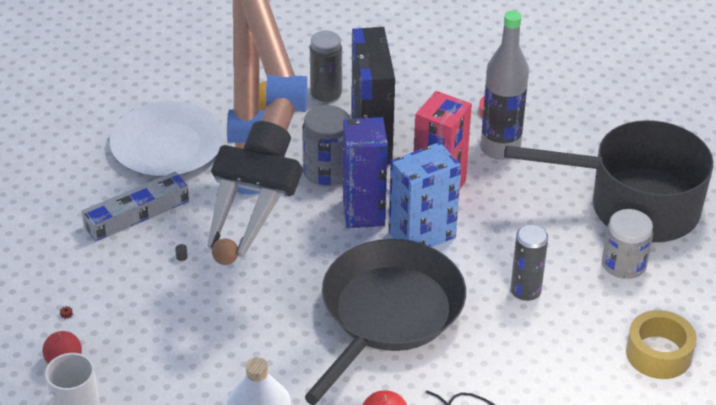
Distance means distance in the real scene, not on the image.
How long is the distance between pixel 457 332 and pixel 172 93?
0.81 meters

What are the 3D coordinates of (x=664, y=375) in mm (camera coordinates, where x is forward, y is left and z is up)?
(2492, -490, -278)

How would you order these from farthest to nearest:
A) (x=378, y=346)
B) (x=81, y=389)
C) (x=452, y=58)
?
1. (x=452, y=58)
2. (x=378, y=346)
3. (x=81, y=389)

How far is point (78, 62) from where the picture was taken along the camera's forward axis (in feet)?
10.12

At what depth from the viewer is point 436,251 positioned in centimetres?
264.3

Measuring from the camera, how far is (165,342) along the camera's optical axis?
8.350ft

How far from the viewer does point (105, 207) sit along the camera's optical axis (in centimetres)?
272.1

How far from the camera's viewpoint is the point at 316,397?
93.32 inches

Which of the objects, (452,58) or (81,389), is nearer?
(81,389)

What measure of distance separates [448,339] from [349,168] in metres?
0.34

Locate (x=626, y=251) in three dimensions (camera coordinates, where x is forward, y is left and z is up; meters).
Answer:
(2.611, -0.449, -0.083)

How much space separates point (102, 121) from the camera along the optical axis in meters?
2.95

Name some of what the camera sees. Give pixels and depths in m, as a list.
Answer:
- box [373, 79]: 2.732 m
- pot [646, 170]: 2.861 m

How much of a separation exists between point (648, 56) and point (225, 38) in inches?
33.44

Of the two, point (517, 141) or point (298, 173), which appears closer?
point (298, 173)

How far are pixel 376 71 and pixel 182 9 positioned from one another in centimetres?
63.8

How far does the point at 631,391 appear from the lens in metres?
2.48

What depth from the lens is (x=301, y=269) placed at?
2671 mm
